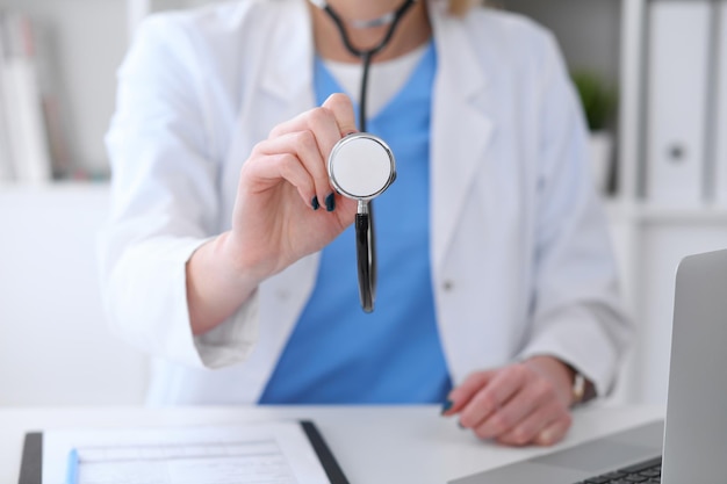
Q1. Estimate how far from the lens the blue scrub top is. [metres]
A1. approximately 1.39 metres

